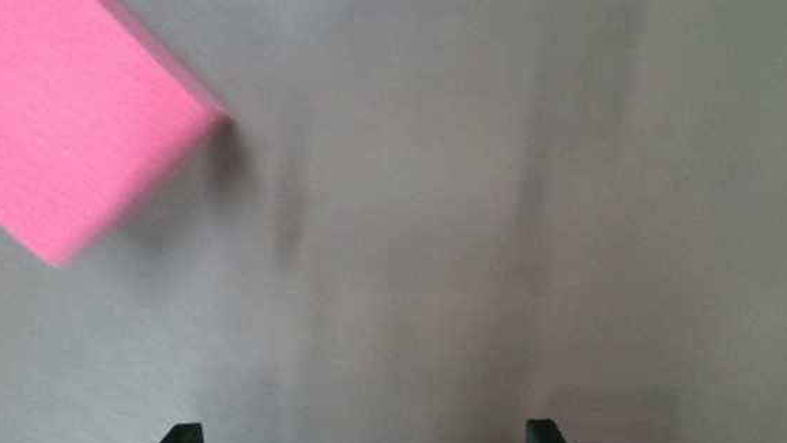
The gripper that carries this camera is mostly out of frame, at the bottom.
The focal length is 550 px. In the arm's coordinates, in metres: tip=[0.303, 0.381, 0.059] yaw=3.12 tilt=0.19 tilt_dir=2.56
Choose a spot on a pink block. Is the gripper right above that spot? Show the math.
Pink block: at (75, 112)
Going straight down, the gripper lands at: (348, 338)
Error right in the picture ≈ -0.072 m
Error up in the picture ≈ 0.093 m
Picture right, in the arm's axes = (cos(yaw), sin(yaw)) = (cos(3.12), sin(3.12)) = (-1.000, 0.022)
Picture up, in the arm's axes = (-sin(yaw), cos(yaw)) = (-0.022, -1.000)
Move = error right × picture right + error up × picture up = -0.072 × (-1.000, 0.022) + 0.093 × (-0.022, -1.000) = (0.070, -0.095) m
Goal = tip + move = (0.303, 0.381) + (0.070, -0.095) = (0.373, 0.286) m
Distance to move = √(0.070² + (-0.095)²) = 0.118 m
Lined up (within 0.02 m)? 0.118 ≥ 0.02, so no
